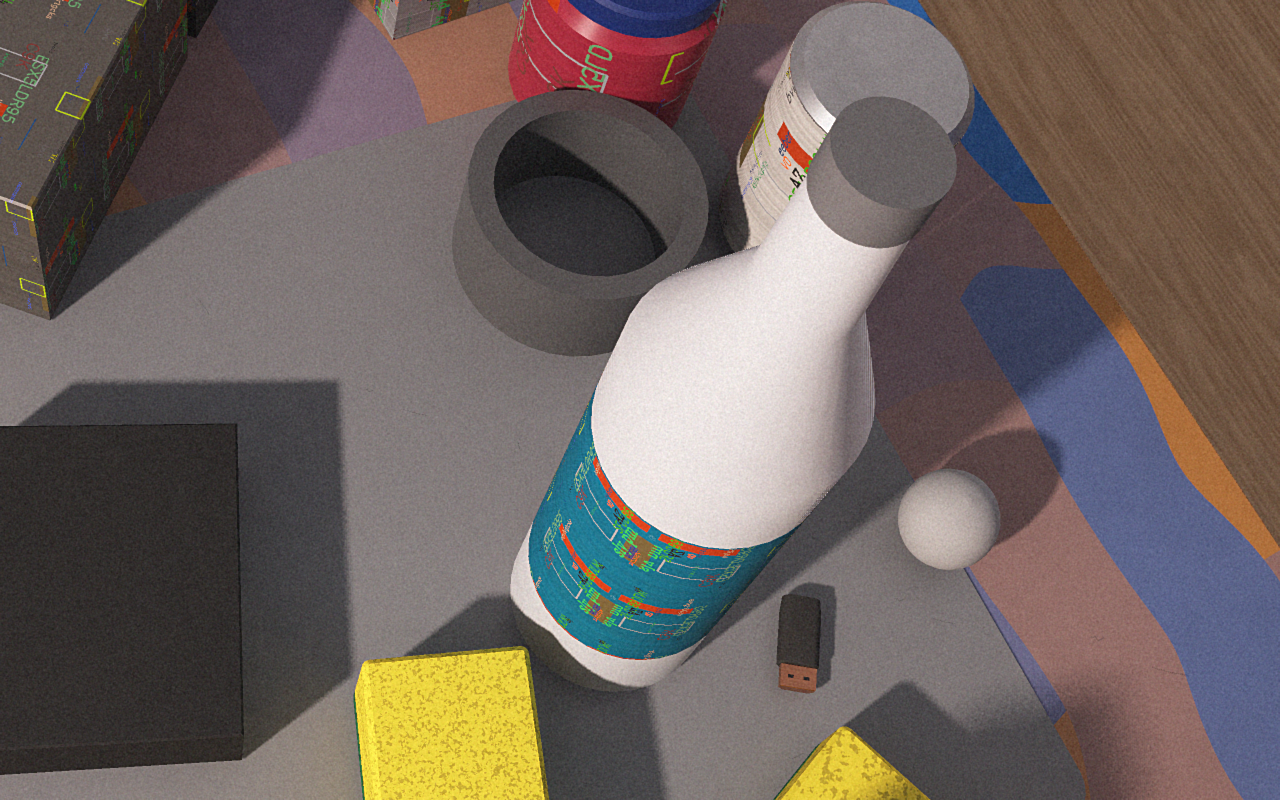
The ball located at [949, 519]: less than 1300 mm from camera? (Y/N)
Y
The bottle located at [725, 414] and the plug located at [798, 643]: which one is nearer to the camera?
bottle
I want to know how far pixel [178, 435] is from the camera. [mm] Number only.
595
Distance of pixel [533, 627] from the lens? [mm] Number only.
612
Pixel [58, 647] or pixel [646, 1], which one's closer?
pixel [58, 647]
